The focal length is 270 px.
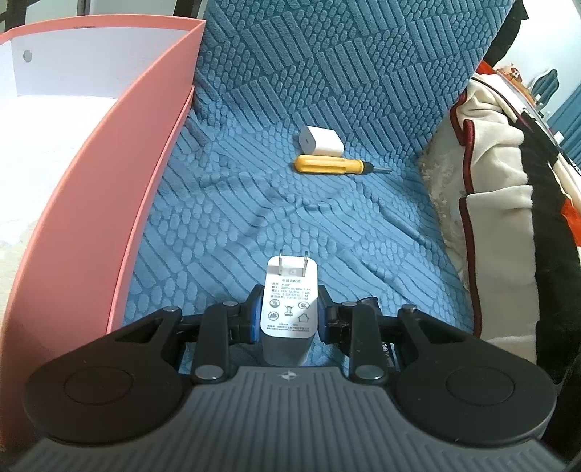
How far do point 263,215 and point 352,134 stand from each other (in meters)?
0.204

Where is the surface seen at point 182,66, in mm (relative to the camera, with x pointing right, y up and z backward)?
(-96, 146, -201)

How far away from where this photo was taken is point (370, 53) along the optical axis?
28.0 cm

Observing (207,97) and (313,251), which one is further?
(207,97)

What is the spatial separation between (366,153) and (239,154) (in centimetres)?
19.7

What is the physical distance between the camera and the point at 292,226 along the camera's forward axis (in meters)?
0.263

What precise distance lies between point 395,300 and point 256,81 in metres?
0.296

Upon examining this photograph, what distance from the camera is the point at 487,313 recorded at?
0.838 ft

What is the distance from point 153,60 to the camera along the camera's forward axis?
0.795ft

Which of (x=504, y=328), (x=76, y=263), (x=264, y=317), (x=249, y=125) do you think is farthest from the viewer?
(x=249, y=125)

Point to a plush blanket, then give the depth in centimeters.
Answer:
(501, 203), 25.0 centimeters

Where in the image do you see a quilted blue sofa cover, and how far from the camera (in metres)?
(327, 90), 0.319 metres

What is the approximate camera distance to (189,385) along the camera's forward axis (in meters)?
0.055

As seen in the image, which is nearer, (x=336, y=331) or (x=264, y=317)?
(x=336, y=331)

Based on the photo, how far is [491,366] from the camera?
0.166ft

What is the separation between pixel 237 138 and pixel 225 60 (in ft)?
0.329

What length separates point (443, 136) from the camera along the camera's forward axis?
1.198 ft

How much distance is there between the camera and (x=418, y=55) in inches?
10.98

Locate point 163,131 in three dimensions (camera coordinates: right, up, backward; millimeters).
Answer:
(-106, 81, -202)
